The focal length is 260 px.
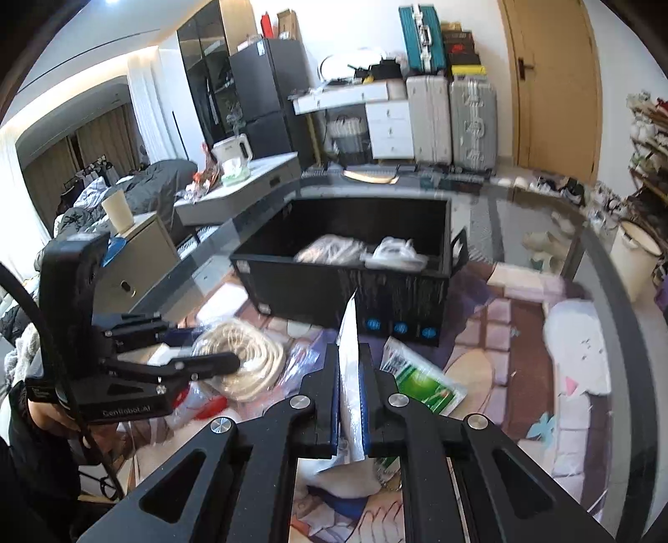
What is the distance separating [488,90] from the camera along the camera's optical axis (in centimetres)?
111.9

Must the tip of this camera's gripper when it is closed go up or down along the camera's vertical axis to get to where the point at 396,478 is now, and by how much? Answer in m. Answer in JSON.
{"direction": "down", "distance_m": 0.079}

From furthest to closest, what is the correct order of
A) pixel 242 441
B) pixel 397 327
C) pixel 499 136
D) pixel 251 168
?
pixel 499 136, pixel 251 168, pixel 397 327, pixel 242 441

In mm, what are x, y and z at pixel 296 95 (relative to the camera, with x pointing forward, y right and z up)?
(1699, -426, 1656)

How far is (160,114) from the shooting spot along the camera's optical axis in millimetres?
2095

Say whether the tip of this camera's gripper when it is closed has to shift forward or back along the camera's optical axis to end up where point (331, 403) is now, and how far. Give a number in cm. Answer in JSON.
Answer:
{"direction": "back", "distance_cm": 4.9}

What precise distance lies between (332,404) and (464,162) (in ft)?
6.59

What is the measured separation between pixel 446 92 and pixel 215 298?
1903 mm

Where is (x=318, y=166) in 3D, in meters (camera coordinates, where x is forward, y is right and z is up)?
(2.271, -0.273, 1.193)

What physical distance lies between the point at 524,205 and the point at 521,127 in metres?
2.04

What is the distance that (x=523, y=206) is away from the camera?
38.2 centimetres

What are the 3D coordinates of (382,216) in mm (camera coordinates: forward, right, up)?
(255, 37, 74)

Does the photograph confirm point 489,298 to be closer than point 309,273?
No

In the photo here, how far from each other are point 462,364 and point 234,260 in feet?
0.66

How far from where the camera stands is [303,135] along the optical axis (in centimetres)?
208.2

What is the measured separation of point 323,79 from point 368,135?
79.6cm

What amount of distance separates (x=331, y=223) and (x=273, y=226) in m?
0.07

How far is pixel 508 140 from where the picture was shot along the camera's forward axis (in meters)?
1.65

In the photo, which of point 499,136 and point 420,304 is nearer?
point 420,304

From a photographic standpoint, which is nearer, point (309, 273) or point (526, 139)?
point (309, 273)

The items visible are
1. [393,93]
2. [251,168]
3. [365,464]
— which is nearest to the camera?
[365,464]

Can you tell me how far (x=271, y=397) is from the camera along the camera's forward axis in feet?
0.59

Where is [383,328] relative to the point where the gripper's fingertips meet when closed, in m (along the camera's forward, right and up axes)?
(0.065, 0.027, 0.007)

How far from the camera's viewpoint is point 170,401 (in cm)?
11.6

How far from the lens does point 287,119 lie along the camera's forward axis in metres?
1.87

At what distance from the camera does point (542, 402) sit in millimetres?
133

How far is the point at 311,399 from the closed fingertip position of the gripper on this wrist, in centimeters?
5.2
